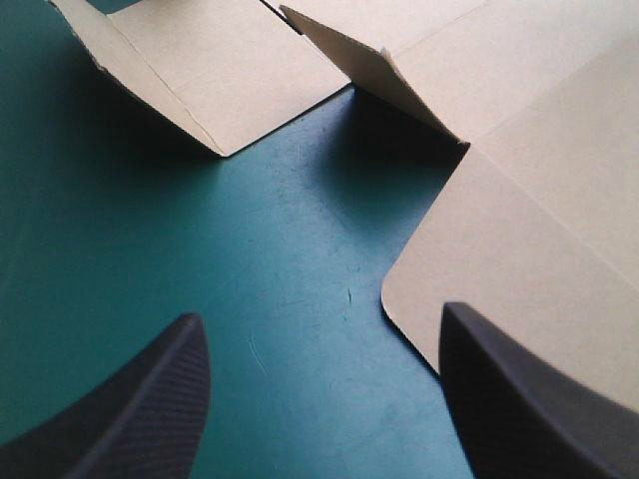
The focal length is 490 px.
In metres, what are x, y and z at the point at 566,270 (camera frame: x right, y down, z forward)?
(0.125, 0.028, 0.248)

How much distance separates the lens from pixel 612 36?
0.335 m

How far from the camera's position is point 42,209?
290 millimetres

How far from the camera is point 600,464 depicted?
57mm

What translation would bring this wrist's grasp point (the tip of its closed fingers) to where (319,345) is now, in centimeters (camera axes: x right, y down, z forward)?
(0.0, 3.1, 11.7)

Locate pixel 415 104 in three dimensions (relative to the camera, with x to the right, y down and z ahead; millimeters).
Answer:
(56, -62, 277)

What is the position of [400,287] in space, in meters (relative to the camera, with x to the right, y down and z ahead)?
(0.043, 0.037, 0.248)

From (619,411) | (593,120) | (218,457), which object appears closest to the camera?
(619,411)

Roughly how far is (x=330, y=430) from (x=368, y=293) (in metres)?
0.066

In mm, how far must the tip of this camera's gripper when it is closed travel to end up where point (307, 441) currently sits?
117

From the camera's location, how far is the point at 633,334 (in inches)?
9.04

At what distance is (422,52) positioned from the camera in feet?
1.112

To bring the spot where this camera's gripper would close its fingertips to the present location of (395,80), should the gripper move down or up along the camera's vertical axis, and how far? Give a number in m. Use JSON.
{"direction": "up", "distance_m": 0.102}

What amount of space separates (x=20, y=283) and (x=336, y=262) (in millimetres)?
168

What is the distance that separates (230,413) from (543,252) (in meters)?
0.172

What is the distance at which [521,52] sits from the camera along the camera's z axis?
332 millimetres

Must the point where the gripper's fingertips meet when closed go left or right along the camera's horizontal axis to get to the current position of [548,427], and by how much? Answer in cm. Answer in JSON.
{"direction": "right", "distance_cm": 3.0}

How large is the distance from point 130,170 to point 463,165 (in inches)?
7.81

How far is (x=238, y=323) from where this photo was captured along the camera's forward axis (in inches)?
9.65

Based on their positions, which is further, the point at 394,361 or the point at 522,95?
the point at 522,95

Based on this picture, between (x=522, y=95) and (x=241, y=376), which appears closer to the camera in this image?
(x=241, y=376)

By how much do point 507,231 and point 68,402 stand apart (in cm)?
23.1

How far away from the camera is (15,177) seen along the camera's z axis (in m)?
0.303

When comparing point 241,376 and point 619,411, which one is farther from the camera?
point 241,376

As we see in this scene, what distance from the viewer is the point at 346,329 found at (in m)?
0.240

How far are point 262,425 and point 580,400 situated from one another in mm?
172

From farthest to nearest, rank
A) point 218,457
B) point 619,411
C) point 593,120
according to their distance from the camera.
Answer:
point 593,120
point 218,457
point 619,411
